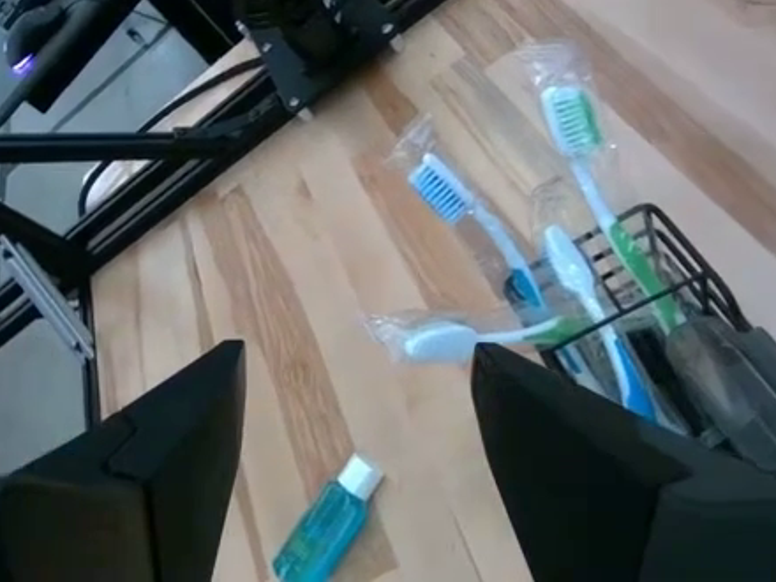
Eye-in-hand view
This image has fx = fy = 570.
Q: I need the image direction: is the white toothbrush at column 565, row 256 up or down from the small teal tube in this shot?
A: up
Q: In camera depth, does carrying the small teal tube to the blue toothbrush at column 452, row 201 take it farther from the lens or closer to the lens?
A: closer
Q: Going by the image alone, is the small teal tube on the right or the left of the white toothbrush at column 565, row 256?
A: left
